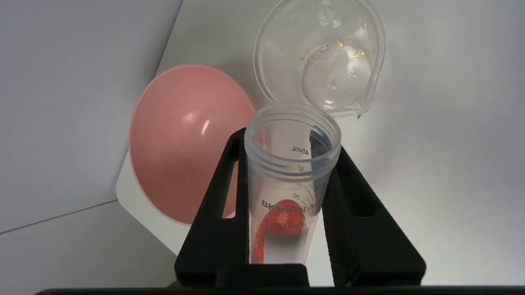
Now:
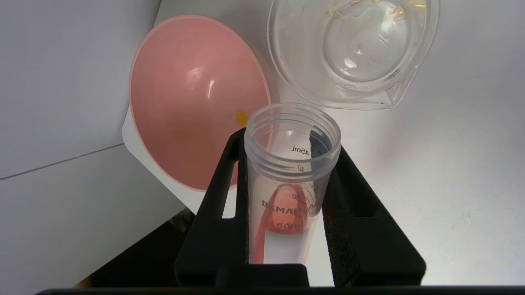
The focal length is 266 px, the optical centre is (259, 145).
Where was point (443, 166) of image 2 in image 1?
[425, 179]
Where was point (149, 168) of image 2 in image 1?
[142, 220]
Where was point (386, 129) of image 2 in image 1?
[368, 152]
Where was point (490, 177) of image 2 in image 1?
[468, 184]
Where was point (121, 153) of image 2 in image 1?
[114, 210]
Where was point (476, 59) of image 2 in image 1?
[430, 84]
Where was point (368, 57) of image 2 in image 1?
[342, 91]
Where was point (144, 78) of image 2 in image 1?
[144, 123]
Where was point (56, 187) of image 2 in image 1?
[42, 247]
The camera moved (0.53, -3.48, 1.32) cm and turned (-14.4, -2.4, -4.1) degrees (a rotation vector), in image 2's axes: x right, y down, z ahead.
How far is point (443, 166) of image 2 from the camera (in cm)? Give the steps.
Match in image 1: (425, 179)
Lens distortion: small
Corrected for the turn = (425, 179) rotated by (14.4, 2.4, 4.1) degrees = (439, 124)
Shift in y = 124 - 166 = -42 px
Pixels from centre = 124 - 145 = -21 px
Depth = (focal length * move down - pixels from centre * move ahead) / shift = (266 * (-3.48) - (-21) * 1.32) / (-42) = (-925.68 - (-27.72)) / (-42) = -897.96 / (-42) = 21.4 cm
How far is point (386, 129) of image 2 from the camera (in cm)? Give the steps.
Match in image 1: (368, 152)
Lens distortion: small
Corrected for the turn = (368, 152) rotated by (14.4, 2.4, 4.1) degrees = (385, 92)
Shift in y = 92 - 129 = -37 px
Pixels from centre = 92 - 145 = -53 px
Depth = (focal length * move down - pixels from centre * move ahead) / shift = (266 * (-3.48) - (-53) * 1.32) / (-37) = (-925.68 - (-69.96)) / (-37) = -855.72 / (-37) = 23.1 cm
